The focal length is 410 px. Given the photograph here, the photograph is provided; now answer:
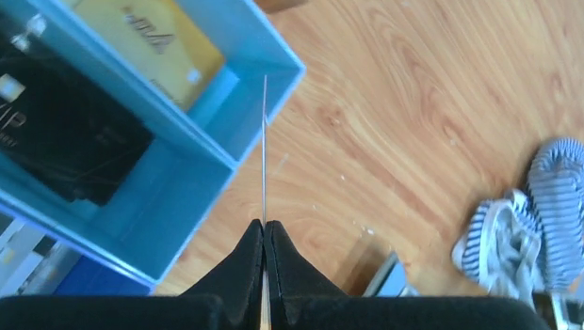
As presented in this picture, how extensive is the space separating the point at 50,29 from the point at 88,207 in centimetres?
9.9

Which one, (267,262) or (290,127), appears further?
(290,127)

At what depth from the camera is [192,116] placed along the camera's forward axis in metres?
0.273

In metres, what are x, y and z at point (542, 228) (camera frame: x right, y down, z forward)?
(0.320, 0.082, 0.533)

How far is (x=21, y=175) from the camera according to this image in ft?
0.670

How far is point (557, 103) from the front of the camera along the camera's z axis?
2.018 feet

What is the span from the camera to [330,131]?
356mm

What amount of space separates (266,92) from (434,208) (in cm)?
29.0

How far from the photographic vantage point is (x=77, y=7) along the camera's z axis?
0.727 feet

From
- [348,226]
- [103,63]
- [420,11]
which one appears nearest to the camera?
[103,63]

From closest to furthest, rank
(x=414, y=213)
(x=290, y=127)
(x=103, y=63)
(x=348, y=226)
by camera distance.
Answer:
(x=103, y=63) < (x=290, y=127) < (x=348, y=226) < (x=414, y=213)

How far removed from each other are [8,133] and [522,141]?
1.920 ft

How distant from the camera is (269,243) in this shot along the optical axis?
0.384 feet

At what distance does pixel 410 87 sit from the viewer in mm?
414

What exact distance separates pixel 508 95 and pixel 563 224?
0.588 feet

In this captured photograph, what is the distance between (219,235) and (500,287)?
40.6 centimetres

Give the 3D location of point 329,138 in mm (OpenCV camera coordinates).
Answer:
(32, -23, 356)

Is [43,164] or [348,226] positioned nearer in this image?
[43,164]

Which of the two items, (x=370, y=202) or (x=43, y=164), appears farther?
(x=370, y=202)

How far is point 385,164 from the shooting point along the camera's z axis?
0.403m

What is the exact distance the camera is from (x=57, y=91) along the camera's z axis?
0.688 feet

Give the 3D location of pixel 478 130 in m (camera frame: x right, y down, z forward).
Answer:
(0.221, -0.041, 0.496)

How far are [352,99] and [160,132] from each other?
7.55 inches
